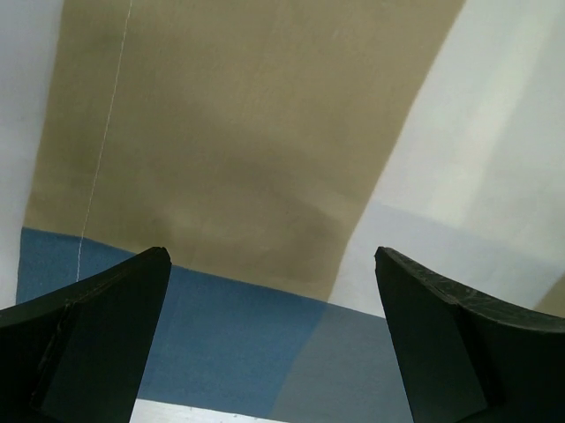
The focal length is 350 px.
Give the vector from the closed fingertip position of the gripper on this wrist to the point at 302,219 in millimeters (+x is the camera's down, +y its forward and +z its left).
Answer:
(-15, 19, -14)

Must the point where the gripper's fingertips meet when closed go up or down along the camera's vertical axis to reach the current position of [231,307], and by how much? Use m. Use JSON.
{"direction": "down", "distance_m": 0.032}

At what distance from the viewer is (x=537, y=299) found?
210mm

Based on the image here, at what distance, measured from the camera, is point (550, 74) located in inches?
6.17

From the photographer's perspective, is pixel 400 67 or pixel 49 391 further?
pixel 400 67

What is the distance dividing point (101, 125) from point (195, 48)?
0.164 feet

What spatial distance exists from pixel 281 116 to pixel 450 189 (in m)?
0.09

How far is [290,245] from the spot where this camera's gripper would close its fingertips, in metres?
0.03

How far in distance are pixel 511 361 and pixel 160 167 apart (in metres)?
0.14

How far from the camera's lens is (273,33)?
136mm

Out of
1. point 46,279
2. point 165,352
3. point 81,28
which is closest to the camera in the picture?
point 81,28

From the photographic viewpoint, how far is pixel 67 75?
0.13 meters

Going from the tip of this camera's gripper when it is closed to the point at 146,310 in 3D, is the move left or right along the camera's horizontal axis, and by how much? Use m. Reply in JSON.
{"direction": "left", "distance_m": 0.045}

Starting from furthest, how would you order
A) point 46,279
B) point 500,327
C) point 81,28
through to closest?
point 46,279 → point 81,28 → point 500,327

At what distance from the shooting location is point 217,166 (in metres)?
0.15

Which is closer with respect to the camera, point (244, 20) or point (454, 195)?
point (244, 20)

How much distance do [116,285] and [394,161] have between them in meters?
0.13

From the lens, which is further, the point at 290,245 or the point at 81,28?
the point at 290,245

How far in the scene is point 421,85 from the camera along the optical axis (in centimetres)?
15.1

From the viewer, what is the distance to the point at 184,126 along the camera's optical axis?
144 mm

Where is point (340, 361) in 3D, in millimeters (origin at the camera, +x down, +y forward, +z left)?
(88, 208, -33)

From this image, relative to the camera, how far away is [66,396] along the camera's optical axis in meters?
0.08

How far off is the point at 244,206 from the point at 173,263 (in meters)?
0.04

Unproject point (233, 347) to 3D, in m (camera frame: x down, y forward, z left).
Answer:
(0.073, 0.193, 0.029)

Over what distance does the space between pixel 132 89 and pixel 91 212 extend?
2.29 inches

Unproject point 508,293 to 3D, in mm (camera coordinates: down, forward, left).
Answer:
(46, 205, -134)

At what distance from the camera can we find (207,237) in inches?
6.53
